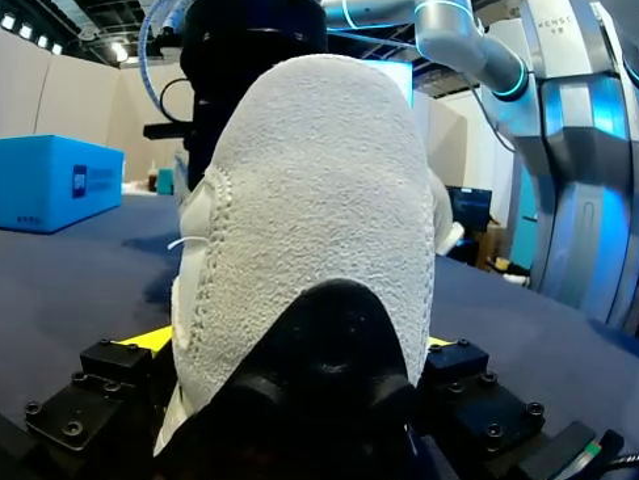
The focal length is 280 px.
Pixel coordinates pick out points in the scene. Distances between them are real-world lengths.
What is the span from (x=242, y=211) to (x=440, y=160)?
115.50 inches

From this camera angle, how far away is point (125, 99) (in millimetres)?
1889

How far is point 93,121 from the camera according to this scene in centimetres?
174.1

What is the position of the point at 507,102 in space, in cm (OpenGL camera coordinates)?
(46.9, 31.6, -49.9)

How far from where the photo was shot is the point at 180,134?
14.4 centimetres

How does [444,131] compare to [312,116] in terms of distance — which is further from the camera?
[444,131]

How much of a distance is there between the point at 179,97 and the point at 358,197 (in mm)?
2586

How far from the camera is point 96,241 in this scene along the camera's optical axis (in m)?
0.268

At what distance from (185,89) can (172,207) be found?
199.2 cm

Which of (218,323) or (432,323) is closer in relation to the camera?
(218,323)

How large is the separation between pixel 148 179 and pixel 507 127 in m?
1.846

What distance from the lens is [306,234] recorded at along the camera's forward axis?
6.6cm

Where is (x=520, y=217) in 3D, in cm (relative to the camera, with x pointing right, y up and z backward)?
(170.3, 15.8, -188.5)

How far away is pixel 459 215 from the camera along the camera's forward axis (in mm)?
2345

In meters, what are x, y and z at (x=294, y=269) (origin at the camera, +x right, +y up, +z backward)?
(-0.006, -0.007, -0.065)

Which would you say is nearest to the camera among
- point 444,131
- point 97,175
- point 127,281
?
point 127,281

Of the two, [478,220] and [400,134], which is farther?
[478,220]

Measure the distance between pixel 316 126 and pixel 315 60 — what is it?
0.99 inches

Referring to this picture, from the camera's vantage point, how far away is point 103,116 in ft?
5.970

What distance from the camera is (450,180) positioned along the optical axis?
2.706m

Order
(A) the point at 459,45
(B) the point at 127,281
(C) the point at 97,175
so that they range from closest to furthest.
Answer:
(B) the point at 127,281 → (A) the point at 459,45 → (C) the point at 97,175

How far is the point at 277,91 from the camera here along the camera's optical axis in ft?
0.234

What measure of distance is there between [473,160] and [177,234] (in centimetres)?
317.8
